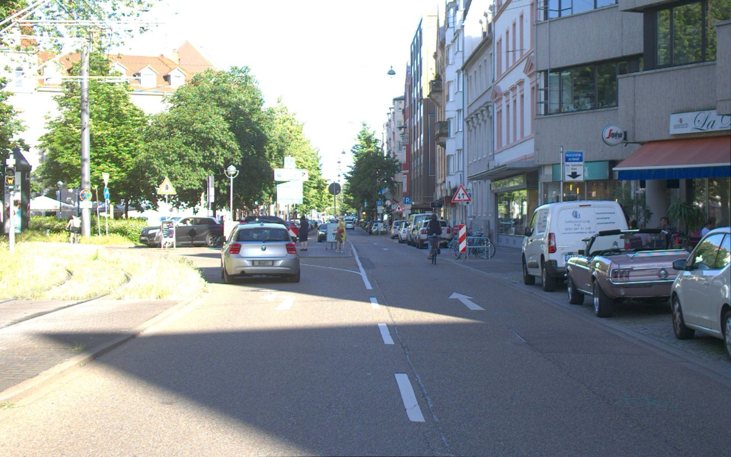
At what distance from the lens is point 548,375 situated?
12.9 m

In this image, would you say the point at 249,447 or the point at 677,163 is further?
the point at 677,163

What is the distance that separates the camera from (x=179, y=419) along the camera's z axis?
32.0ft

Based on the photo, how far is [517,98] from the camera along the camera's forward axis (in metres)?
68.2

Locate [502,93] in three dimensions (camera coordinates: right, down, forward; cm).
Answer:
(774, -716, 7226)

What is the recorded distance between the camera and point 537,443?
9042mm

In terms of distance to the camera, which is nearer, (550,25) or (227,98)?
(550,25)

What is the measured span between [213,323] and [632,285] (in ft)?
20.3

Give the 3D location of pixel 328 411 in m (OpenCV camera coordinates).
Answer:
(-0.27, 1.47, 10.24)

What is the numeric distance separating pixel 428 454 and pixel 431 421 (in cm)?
133

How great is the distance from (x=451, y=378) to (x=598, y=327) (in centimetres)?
641

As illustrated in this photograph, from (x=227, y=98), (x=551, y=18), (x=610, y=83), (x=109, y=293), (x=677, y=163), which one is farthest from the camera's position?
(x=227, y=98)

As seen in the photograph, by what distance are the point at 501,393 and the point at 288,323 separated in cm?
740

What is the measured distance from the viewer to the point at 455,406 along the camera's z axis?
10.7 metres

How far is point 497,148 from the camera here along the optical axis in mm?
78643

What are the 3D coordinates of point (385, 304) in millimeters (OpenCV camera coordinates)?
(376, 1357, 22040)

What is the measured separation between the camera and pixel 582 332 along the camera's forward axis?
17.6 meters

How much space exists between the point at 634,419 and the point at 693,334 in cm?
651

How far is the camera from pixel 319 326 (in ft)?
59.3

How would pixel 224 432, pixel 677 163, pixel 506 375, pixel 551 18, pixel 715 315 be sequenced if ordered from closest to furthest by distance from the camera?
1. pixel 224 432
2. pixel 506 375
3. pixel 715 315
4. pixel 677 163
5. pixel 551 18

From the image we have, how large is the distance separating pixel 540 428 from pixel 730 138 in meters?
27.2

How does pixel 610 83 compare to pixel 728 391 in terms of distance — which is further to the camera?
pixel 610 83

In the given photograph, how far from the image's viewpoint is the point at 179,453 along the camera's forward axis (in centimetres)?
837
